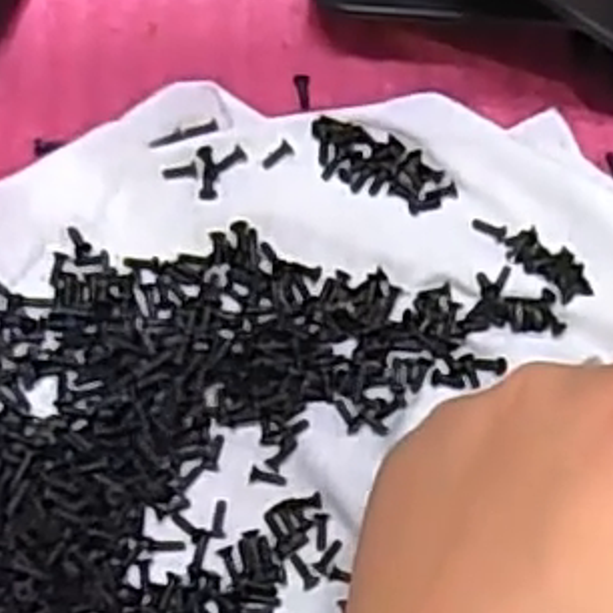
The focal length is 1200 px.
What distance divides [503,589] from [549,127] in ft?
0.450

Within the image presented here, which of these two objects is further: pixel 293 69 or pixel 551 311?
pixel 293 69

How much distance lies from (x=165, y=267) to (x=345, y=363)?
48 millimetres

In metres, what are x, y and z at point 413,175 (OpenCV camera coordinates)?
(0.025, -0.031, 0.283)

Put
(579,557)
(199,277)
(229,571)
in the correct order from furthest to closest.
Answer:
(199,277), (229,571), (579,557)

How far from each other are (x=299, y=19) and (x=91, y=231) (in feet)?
0.248

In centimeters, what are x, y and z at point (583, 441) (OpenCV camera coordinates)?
(4.6, 2.2, 19.3)

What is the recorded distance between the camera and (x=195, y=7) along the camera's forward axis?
1.025ft

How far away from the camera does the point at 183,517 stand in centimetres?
26.1

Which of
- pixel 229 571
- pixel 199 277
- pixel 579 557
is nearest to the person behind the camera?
pixel 579 557

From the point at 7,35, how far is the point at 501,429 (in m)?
0.170

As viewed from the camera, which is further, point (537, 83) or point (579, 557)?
point (537, 83)

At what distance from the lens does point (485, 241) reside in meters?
0.275

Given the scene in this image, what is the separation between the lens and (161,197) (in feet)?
0.942

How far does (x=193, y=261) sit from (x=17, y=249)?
0.041m

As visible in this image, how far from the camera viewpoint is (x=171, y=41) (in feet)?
1.014

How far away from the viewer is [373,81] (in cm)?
29.5

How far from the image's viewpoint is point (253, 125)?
29.1 centimetres

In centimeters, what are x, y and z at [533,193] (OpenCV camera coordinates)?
(5.3, -2.6, 27.7)

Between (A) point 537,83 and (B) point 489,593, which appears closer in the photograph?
(B) point 489,593

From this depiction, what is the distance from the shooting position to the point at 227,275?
0.279m

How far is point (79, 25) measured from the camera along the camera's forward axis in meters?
0.311

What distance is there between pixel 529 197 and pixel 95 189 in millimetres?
102
